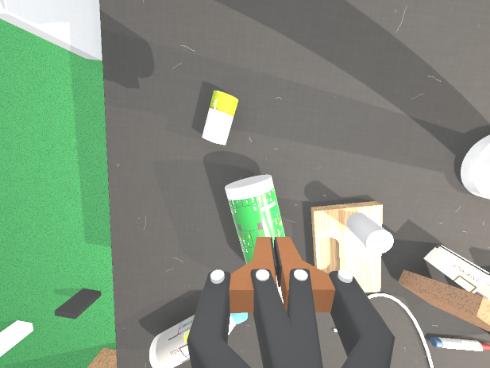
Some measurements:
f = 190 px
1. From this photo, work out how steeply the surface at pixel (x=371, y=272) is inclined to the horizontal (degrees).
0
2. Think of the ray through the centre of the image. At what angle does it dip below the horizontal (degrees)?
77
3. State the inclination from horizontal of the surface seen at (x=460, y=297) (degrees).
90
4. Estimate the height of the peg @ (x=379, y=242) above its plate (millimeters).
58
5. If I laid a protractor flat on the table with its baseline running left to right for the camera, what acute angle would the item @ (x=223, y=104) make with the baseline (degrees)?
72
